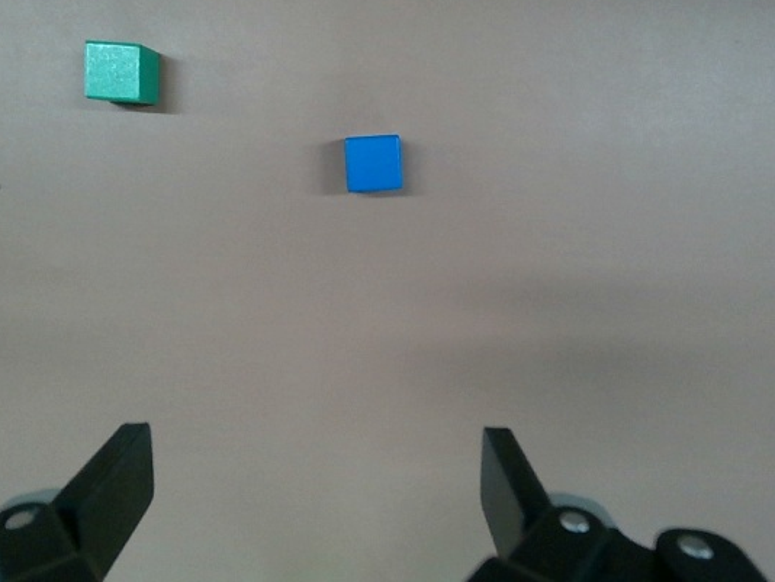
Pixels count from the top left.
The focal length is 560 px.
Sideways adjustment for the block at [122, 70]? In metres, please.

Left 0.194m

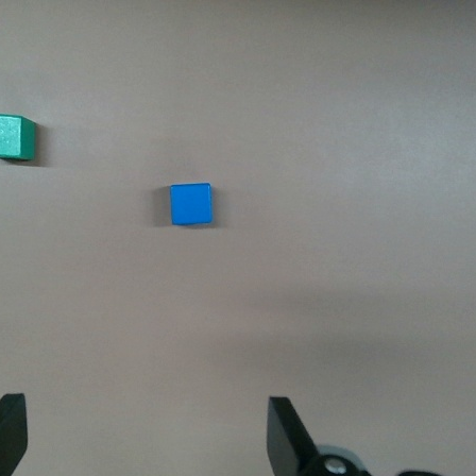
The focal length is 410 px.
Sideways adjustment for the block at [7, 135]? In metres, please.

Left 0.191m

